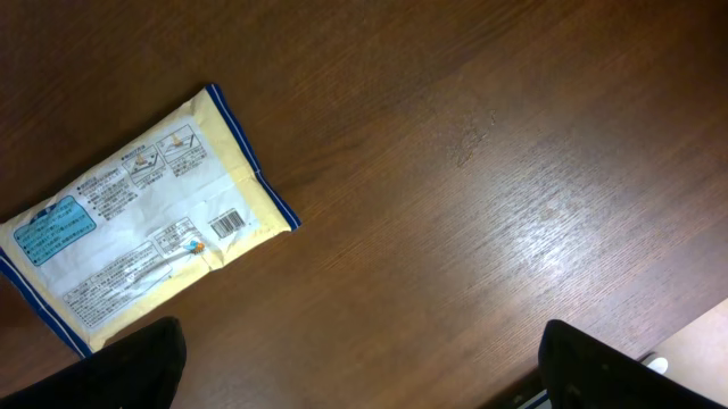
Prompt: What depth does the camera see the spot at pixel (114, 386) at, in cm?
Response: The camera sees the spot at pixel (114, 386) at a depth of 6.9 cm.

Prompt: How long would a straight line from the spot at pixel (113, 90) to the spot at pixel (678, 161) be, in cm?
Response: The spot at pixel (678, 161) lies at a distance from the spot at pixel (113, 90) of about 52.8 cm.

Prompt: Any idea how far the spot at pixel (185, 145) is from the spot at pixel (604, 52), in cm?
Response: The actual distance between the spot at pixel (185, 145) and the spot at pixel (604, 52) is close to 37.6 cm.

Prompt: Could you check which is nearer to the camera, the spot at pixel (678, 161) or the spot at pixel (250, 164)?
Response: Measured from the camera, the closer of the spot at pixel (678, 161) and the spot at pixel (250, 164) is the spot at pixel (250, 164).

